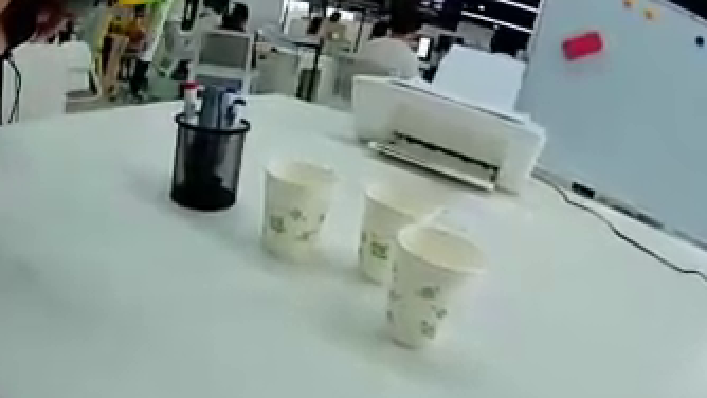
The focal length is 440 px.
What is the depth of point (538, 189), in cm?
102.2
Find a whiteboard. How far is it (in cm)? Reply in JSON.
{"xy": [678, 119], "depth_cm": 96.7}
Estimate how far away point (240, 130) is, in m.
0.484
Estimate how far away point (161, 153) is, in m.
0.649
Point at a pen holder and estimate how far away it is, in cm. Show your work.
Position in the image: (208, 159)
Edge pixels: (204, 211), (212, 128)
Size in pixels = sqrt((212 - 204)^2 + (211 - 128)^2) = 83 px
Physical size ≈ 9.5 cm
Depth = focal length * physical size / size in pixels = 440 * 9.5 / 83 = 50.4 cm
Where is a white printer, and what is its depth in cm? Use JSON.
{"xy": [475, 145], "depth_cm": 91.1}
